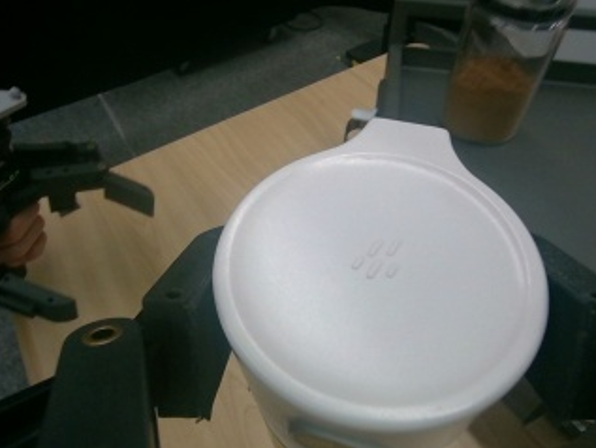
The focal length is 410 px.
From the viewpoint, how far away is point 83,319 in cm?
38.2

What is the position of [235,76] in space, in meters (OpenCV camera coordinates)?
(-0.253, -0.611, 1.714)

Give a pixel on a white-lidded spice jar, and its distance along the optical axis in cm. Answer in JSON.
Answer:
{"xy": [380, 288], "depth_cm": 7.8}

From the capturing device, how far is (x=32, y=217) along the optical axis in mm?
330

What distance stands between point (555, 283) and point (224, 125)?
1.686ft

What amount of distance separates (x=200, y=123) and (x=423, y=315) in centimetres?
155.8

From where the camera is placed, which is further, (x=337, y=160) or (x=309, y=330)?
(x=337, y=160)

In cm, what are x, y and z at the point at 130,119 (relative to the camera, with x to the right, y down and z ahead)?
(-62.0, -38.9, 157.1)

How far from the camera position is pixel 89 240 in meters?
0.44

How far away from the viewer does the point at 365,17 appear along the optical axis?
1978 millimetres

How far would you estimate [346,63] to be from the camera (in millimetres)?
1737

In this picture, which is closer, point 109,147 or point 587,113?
point 587,113

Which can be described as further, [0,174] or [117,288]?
[117,288]

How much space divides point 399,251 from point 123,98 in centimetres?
178.6

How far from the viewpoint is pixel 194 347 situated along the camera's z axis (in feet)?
0.25

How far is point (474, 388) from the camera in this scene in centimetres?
6.5

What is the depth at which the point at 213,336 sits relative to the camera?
0.08 meters

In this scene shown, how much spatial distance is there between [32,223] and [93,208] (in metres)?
0.14
